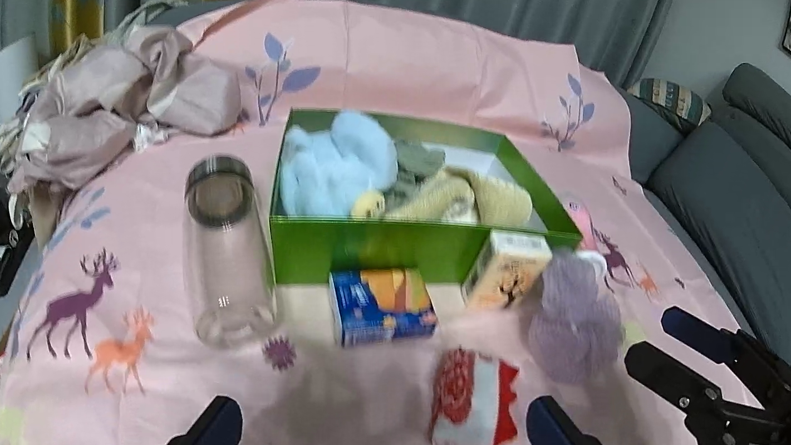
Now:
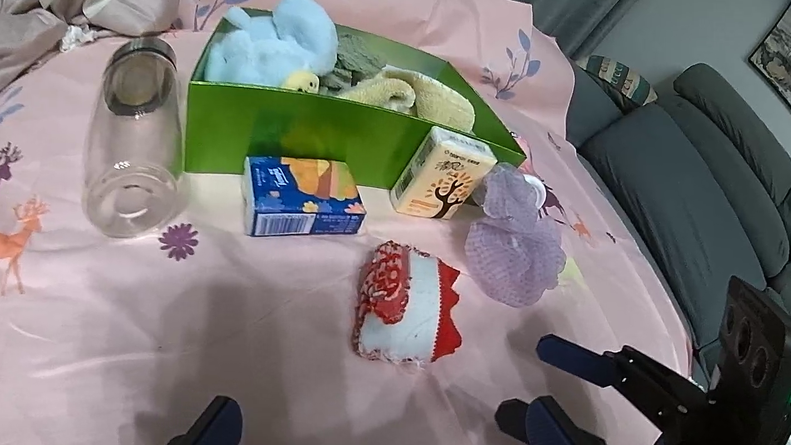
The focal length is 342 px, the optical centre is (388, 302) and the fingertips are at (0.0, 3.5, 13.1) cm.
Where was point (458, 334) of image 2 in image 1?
[514, 426]
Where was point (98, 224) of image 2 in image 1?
[208, 343]
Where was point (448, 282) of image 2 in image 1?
[507, 382]
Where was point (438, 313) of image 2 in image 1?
[497, 410]
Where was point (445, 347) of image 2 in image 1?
[503, 437]
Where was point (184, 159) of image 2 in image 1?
[274, 275]
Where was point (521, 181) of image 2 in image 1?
[579, 263]
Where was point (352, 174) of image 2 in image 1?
[424, 280]
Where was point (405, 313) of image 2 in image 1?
[469, 415]
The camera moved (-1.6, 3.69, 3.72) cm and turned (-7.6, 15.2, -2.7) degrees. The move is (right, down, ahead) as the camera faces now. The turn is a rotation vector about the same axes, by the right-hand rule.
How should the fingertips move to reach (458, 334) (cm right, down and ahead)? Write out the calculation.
In image 1: (514, 426)
Lens distortion: too large to triangulate
Estimated depth ≈ 18.0 cm
Right of the camera = (x - centre x) · depth / focal length = (458 - 388) · 18.0 / 342 = 3.7 cm
Down from the camera = (y - centre y) · depth / focal length = (334 - 302) · 18.0 / 342 = 1.7 cm
From the fingertips = (right, down, depth) - fingertips = (3.7, 1.7, 18.0) - (0.0, 3.5, 13.1) = (3.7, -1.8, 4.9) cm
Between the fingers? no
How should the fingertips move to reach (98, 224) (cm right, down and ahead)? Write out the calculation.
In image 1: (208, 343)
Lens distortion: too large to triangulate
Estimated depth ≈ 13.0 cm
Right of the camera ≈ -15.5 cm
Down from the camera ≈ -4.2 cm
From the fingertips = (right, down, depth) - fingertips = (-15.5, -4.2, 13.0) - (0.0, 3.5, 13.1) = (-15.5, -7.7, -0.1) cm
Between the fingers? no
